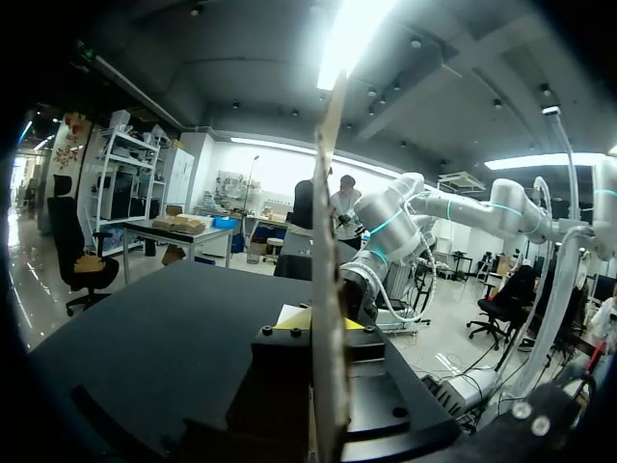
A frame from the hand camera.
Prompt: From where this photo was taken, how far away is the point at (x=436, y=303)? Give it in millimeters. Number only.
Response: 2774

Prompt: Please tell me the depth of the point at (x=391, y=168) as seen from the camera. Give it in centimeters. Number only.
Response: 464.6

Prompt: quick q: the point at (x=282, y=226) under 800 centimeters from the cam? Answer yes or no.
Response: yes

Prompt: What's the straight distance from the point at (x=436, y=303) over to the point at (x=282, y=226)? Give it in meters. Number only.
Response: 3.409

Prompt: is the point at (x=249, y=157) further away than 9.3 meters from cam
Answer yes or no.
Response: no

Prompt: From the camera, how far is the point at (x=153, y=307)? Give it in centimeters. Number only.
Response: 33.8

